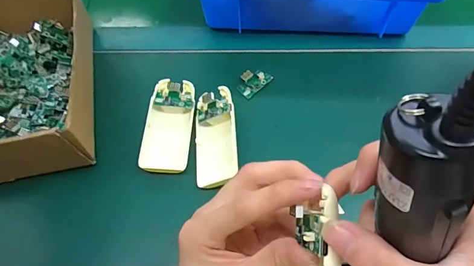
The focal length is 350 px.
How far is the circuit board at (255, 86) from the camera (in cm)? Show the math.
Edges: (243, 97), (270, 74)
Physical span ≈ 3.9 cm
Apparent span = √((270 - 243)² + (97 - 74)²) = 35 px
Depth = focal length · physical span / apparent span = 350 · 3.9 / 35 = 39.0 cm
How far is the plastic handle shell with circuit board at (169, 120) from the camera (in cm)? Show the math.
Edges: (170, 79), (157, 173)
Physical span ≈ 9.9 cm
Apparent span = √((170 - 157)² + (173 - 79)²) = 95 px
Depth = focal length · physical span / apparent span = 350 · 9.9 / 95 = 36.5 cm
